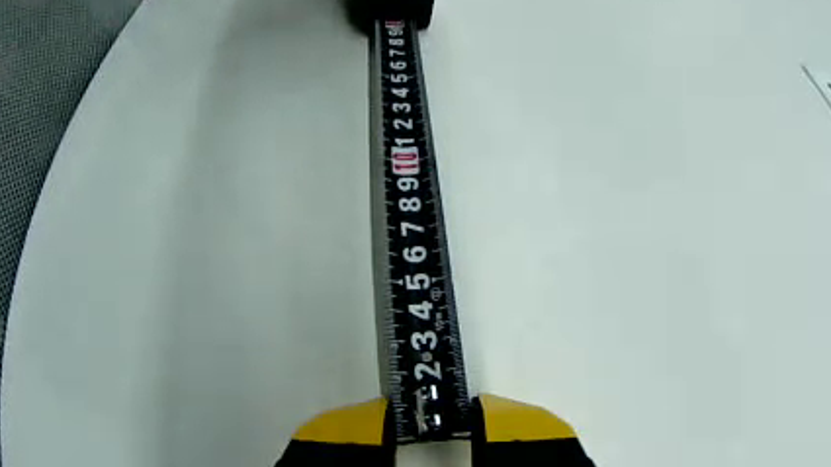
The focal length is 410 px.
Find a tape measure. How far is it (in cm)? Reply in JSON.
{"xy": [425, 376], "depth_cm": 12.0}
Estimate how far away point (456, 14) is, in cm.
23.5
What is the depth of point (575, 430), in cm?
12.1
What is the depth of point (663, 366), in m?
0.131
